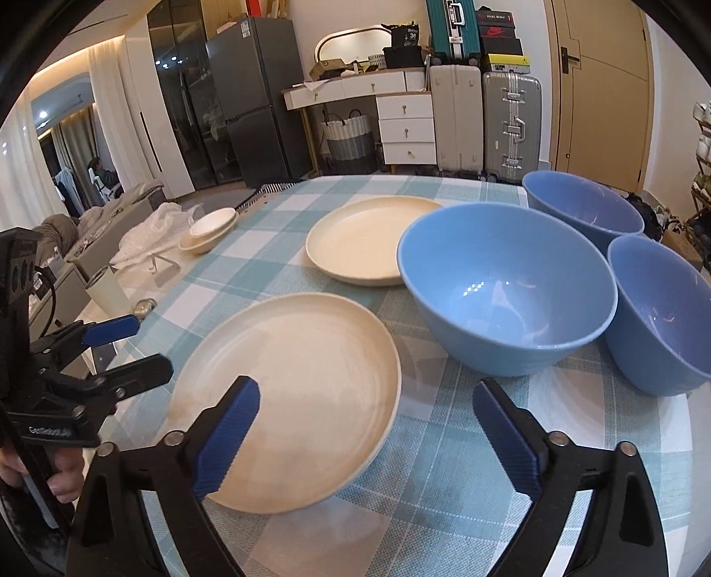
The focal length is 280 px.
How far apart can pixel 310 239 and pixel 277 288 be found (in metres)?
0.089

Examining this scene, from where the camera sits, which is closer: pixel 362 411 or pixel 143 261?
pixel 362 411

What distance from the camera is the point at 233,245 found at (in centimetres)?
50.6

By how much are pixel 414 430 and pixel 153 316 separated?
44.5 cm

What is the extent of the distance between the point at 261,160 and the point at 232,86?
78.7 centimetres

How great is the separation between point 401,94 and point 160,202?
1.841 meters

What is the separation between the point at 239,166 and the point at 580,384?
9.436ft

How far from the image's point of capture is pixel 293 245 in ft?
1.482

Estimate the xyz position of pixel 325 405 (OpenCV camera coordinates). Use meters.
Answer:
(-0.026, 0.100, 0.225)

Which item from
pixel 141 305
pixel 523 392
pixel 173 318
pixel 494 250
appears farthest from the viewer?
pixel 141 305

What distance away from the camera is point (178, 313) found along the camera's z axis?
378mm

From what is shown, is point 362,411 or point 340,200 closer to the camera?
point 362,411

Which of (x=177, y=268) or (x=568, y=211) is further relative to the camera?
(x=177, y=268)

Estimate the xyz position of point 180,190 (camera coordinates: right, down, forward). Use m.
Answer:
(-2.221, -1.262, 2.885)

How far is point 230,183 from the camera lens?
2.722 m

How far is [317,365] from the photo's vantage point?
258 millimetres

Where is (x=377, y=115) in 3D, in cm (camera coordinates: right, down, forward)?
(15.8, -133.3, 185.9)

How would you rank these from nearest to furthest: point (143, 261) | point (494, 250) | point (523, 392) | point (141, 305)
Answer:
point (523, 392) → point (494, 250) → point (141, 305) → point (143, 261)

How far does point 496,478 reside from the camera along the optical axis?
152mm

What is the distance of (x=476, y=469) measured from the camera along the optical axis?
16.2 cm

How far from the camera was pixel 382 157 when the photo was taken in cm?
209.4

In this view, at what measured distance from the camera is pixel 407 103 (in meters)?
1.624

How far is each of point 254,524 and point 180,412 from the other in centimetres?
13.7
